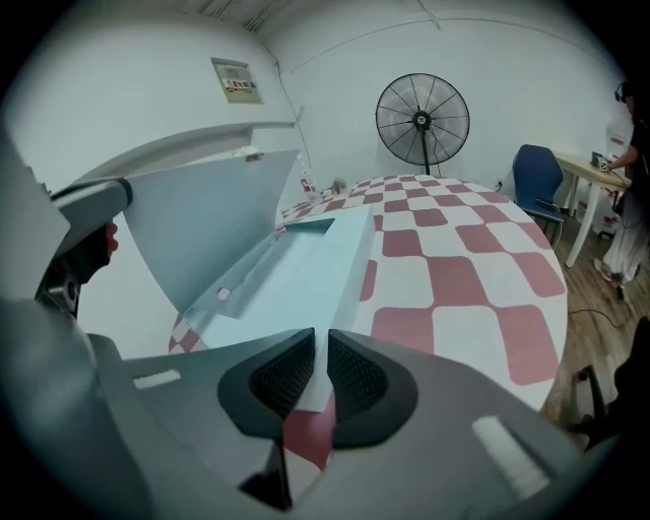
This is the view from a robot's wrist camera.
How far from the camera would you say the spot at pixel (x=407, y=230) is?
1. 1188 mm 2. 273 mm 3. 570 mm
2.
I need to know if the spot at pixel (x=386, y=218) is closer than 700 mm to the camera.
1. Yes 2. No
1.
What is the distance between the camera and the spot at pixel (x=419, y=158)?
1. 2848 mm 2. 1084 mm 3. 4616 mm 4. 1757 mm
2.
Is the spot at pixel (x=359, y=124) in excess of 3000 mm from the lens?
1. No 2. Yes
1.
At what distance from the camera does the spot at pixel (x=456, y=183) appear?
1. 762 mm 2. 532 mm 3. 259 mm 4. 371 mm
4.
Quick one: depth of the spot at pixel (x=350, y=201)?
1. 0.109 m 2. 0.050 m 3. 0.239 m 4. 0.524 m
4.
